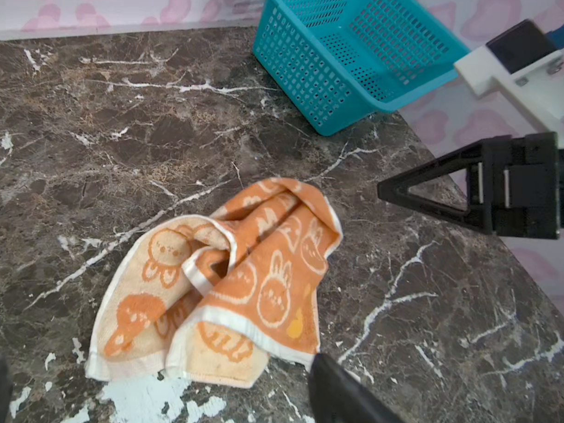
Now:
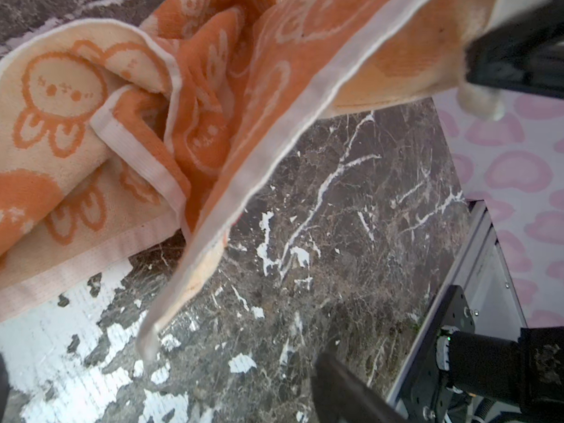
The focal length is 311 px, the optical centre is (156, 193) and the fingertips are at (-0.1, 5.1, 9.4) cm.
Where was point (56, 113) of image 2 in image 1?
[164, 263]
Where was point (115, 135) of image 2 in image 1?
[194, 276]
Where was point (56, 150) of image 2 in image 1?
[164, 283]
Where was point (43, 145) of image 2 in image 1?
[157, 280]
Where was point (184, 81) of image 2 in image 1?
[236, 245]
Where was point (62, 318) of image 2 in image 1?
[159, 388]
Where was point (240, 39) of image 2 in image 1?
[289, 212]
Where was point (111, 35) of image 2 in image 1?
[197, 221]
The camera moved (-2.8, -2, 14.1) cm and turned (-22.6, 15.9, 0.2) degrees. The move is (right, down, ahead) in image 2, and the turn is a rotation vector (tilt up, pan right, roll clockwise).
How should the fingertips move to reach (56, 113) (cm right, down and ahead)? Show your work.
Match in image 1: (164, 263)
Lens distortion: small, but non-square pixels can throw off triangulation
Estimated depth ≈ 18.1 cm
Right of the camera ≈ -5.8 cm
Down from the camera ≈ -4.4 cm
Offset = (right, down, depth) - fingertips = (-5.8, -4.4, 18.1) - (-0.1, 5.1, 9.4) = (-5.7, -9.5, 8.7) cm
If I closed now, would that point be between the fingertips? no
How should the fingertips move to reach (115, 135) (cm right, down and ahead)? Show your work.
Match in image 1: (194, 276)
Lens distortion: small, but non-square pixels can throw off triangulation
Estimated depth ≈ 17.9 cm
Right of the camera ≈ -2.4 cm
Down from the camera ≈ -3.1 cm
Offset = (right, down, depth) - fingertips = (-2.4, -3.1, 17.9) - (-0.1, 5.1, 9.4) = (-2.3, -8.2, 8.5) cm
If I closed now, would that point be between the fingertips? no
